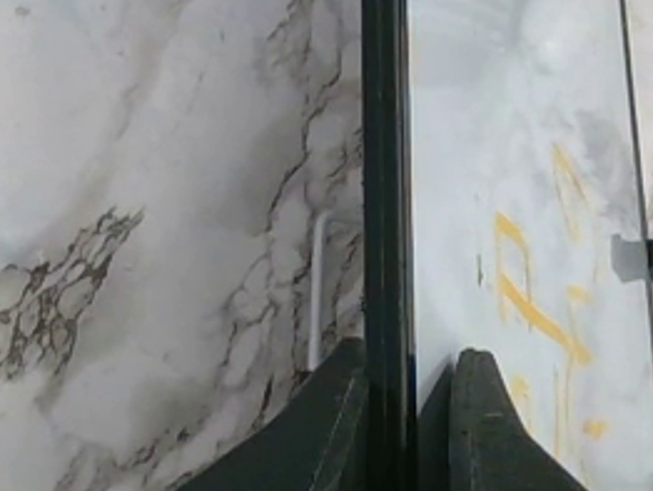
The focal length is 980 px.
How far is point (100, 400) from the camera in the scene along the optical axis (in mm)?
326

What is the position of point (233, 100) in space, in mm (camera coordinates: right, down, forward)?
(-34, -54, 373)

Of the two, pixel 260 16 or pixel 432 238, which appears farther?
pixel 260 16

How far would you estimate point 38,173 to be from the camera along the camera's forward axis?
1.109 feet

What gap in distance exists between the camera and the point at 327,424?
11.0 centimetres

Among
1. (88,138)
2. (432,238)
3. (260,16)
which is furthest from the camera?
(260,16)

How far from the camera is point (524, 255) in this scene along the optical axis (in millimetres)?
196

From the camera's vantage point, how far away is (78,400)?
1.061ft

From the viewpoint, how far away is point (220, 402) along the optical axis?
0.34 m

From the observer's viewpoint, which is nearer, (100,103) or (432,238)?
(432,238)

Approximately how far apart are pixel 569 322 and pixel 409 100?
0.363 feet

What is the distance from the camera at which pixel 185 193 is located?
356mm

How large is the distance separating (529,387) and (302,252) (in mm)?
187

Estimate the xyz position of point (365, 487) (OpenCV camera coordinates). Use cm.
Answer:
(0.5, 3.0, 11.9)

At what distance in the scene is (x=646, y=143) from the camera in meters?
0.45

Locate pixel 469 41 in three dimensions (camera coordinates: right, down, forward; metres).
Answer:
(0.026, -0.036, 0.172)

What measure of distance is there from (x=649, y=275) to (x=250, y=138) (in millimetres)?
178

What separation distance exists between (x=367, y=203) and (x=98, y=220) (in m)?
0.22

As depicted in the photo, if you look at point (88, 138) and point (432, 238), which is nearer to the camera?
point (432, 238)

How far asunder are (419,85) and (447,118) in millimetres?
13

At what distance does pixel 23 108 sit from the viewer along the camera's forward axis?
0.34m

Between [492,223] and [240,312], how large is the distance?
188mm

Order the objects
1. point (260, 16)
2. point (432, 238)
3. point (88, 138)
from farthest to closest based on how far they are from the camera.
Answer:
1. point (260, 16)
2. point (88, 138)
3. point (432, 238)
